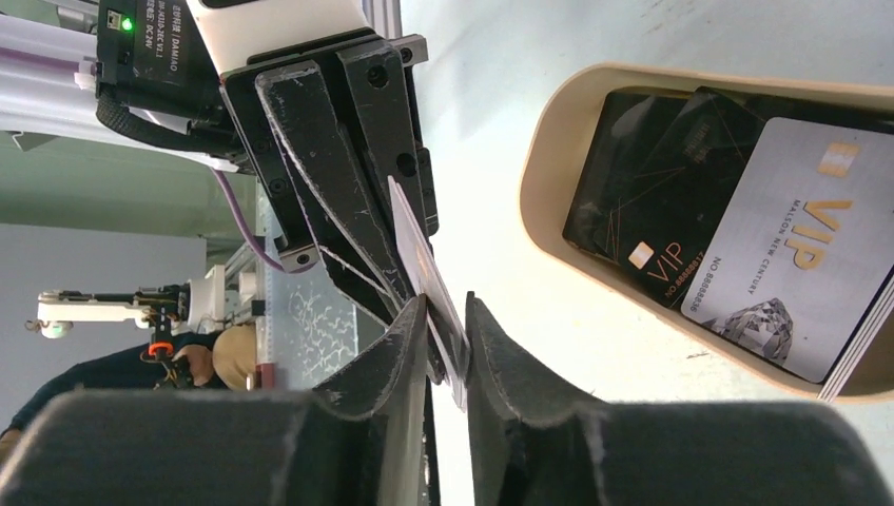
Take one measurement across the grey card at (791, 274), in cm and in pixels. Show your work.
Physical size: about 8.5 cm
Edges: (755, 352), (859, 131)
Size in pixels = sqrt((859 - 755)^2 + (352 - 131)^2) = 244 px
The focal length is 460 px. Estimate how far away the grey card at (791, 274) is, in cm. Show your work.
Distance = focal length * physical size / size in pixels = 460 * 8.5 / 244 = 16.0 cm
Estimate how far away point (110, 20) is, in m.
0.199
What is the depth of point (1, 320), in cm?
149.0
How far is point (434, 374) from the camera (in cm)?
17.0
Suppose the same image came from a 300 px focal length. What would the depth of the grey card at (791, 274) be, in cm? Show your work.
Distance = focal length * physical size / size in pixels = 300 * 8.5 / 244 = 10.5 cm
